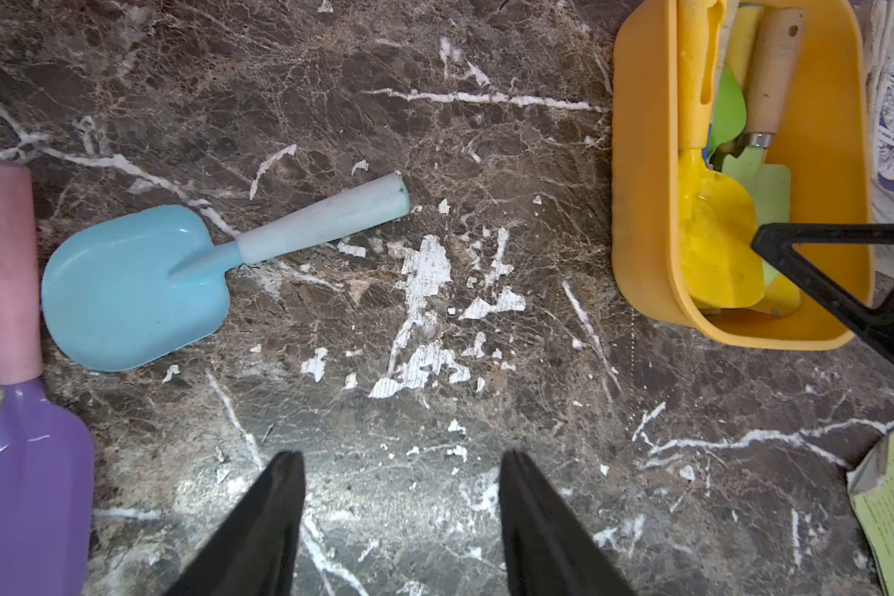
With respect to the gripper, is the light blue shovel located at (133, 286) located on the left or on the right? Reply in plain English. Should be left.
Relative to my fingertips, how far to the side is the purple shovel located at (2, 477)? Reply in plain English. 19.5 cm to the left or so.
How far forward of the tool tip is the light blue shovel located at (133, 286), along the tool axis? Reply in plain English. 12.4 cm more.
